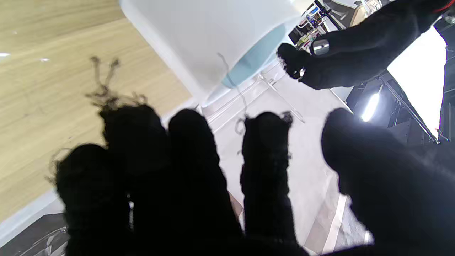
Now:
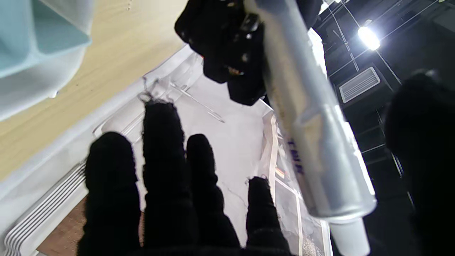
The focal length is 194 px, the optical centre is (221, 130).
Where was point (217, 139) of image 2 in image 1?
[294, 137]
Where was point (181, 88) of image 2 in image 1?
[268, 81]
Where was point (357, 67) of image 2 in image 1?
out of view
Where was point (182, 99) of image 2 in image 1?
[268, 91]
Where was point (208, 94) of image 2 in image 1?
[293, 91]
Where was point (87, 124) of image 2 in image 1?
[193, 101]
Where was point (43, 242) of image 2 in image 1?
hidden
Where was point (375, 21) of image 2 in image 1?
out of view
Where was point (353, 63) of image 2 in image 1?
out of view
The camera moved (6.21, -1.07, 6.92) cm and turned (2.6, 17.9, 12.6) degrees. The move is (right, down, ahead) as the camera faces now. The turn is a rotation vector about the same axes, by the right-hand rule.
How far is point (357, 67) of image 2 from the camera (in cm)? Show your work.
Match in image 1: out of view, so can't triangulate
Estimated depth ~ 358.9 cm
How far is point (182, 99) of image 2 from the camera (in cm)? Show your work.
Match in image 1: (268, 91)
Lens distortion: small
With the camera's turn undone = (268, 91) rotated by (-2.6, -17.9, -12.6) degrees = (198, 98)
Shift in x = 198 - 182 = 16 px
Pixels from centre = 198 - 221 = -23 px
Depth = (focal length * move right - pixels from centre * move ahead) / shift = (194 * 6.21 - (-23) * 6.92) / 16 = (1204.74 - (-159.16)) / 16 = 1363.9 / 16 = 85.2 cm
